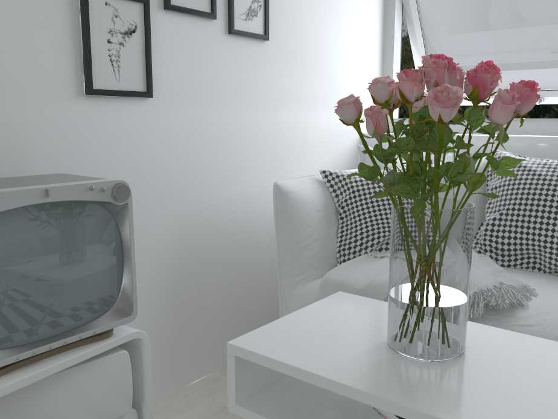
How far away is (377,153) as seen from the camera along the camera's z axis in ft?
3.44

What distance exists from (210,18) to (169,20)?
179 millimetres

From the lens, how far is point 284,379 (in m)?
1.27

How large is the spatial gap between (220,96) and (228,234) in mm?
531

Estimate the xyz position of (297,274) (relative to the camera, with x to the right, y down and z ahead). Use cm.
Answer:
(7, 24, 199)

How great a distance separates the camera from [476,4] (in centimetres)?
269

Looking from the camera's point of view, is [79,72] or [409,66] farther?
[409,66]

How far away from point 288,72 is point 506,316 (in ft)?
4.34

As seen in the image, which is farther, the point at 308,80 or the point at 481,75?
the point at 308,80

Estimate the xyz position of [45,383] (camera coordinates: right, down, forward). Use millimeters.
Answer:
(-506, 378, 1168)

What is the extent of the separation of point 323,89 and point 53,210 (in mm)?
1624

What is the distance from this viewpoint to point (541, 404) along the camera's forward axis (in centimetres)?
90

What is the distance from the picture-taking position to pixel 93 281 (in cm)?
123

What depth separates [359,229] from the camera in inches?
79.9

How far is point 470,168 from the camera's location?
976mm

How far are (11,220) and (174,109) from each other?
857 millimetres

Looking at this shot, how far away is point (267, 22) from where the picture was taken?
2134 millimetres

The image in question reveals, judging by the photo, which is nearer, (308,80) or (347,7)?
(308,80)

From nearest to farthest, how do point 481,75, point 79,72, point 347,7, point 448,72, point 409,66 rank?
point 448,72 → point 481,75 → point 79,72 → point 347,7 → point 409,66

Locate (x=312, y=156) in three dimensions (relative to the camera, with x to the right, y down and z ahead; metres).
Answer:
(0.16, -0.25, 2.49)

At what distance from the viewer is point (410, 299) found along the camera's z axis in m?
1.05

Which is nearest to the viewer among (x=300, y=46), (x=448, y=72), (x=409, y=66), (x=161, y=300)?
(x=448, y=72)

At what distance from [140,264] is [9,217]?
74 cm
